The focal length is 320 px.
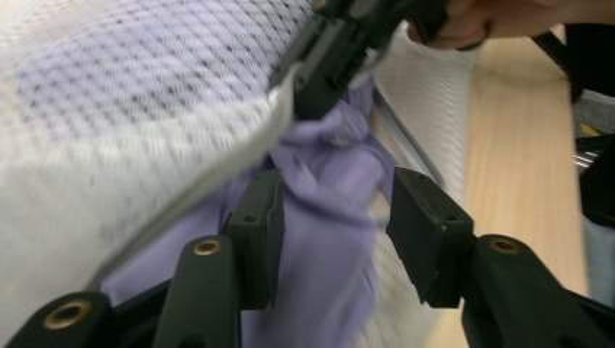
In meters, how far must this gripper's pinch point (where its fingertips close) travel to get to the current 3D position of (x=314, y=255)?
0.051

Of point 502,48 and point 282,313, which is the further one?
point 502,48

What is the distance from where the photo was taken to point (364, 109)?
0.676 ft

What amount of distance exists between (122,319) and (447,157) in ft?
0.625

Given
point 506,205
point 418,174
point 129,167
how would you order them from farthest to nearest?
point 506,205 → point 129,167 → point 418,174

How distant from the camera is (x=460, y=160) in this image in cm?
19.9

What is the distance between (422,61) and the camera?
245 millimetres

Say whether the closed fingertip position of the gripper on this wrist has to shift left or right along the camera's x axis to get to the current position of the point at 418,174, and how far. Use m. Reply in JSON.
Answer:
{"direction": "right", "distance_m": 0.025}

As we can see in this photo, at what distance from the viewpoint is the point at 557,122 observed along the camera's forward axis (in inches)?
9.01

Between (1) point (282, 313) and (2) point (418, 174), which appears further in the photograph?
(1) point (282, 313)

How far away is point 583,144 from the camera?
123.3 centimetres

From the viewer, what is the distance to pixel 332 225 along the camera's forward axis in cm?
15.9

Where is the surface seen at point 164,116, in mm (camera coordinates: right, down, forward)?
(-58, -23, 127)

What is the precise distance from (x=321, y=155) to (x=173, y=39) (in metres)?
0.095

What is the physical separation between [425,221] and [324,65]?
7.6 cm

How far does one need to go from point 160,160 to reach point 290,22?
8.5 cm

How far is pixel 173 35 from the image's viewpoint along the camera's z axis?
0.441 ft

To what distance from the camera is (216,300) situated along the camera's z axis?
5.3 centimetres

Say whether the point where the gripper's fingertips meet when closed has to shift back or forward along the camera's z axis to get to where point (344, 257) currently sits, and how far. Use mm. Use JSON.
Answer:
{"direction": "forward", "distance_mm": 39}

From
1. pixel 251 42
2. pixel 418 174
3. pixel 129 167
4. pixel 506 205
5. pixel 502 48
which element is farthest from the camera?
pixel 502 48

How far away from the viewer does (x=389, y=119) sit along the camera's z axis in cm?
21.2

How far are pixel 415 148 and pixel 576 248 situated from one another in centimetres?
10.3

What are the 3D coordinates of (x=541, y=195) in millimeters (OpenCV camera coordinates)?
(144, 13, 193)

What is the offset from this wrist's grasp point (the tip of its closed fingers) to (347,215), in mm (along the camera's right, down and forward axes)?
(10, 13, 45)

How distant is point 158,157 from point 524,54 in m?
0.305

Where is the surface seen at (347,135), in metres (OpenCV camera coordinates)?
(0.023, -0.023, 0.184)
